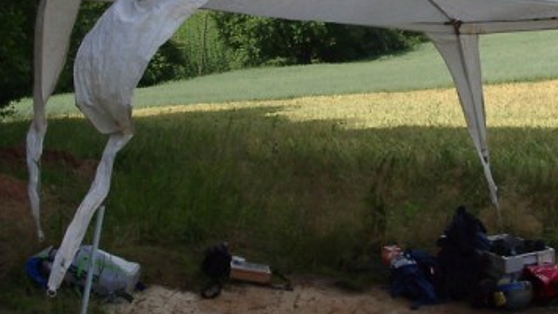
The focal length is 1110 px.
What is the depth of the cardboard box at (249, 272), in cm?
809.4
